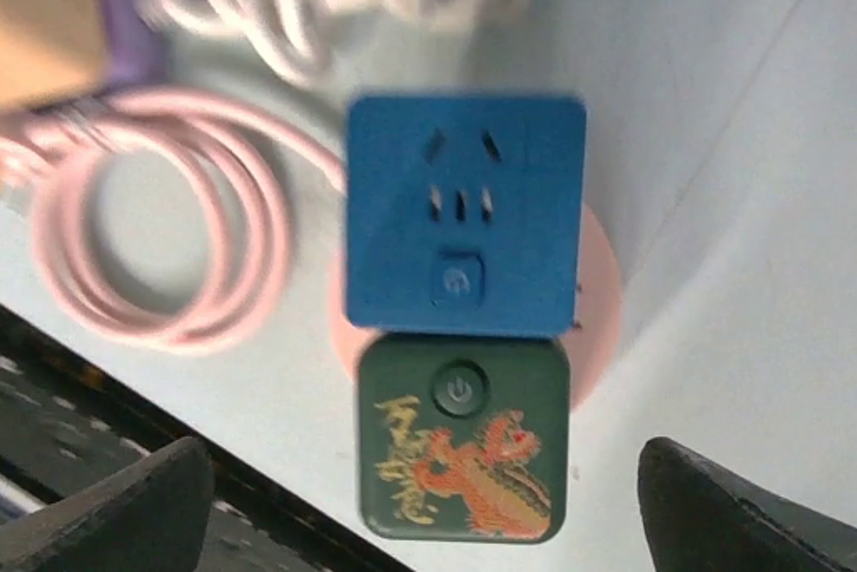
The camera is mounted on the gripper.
**Question:** How should the blue cube socket at (465, 163) be displaced, using the camera's left/right, up/down and forward/back directions, so that it sits where the round pink socket at (593, 335) is?
A. left 5.3 centimeters, up 3.8 centimeters, forward 9.2 centimeters
B. right 5.3 centimeters, up 3.8 centimeters, forward 9.2 centimeters
C. left 5.3 centimeters, down 3.8 centimeters, forward 9.2 centimeters
D. right 5.3 centimeters, down 3.8 centimeters, forward 9.2 centimeters
**Answer:** D.

**Question:** Would the fingers be to the left of the green cube socket at (461, 397) in this picture?
A. No
B. Yes
**Answer:** B.

**Question:** Which way, up or down in the image, would the blue cube socket at (465, 163) have to slide to end up at the green cube socket at (461, 397)?
A. down
B. up
**Answer:** A.

**Question:** Moving the gripper 2 centimeters ahead, are its fingertips carried past the green cube socket at (461, 397)?
A. No
B. Yes
**Answer:** A.

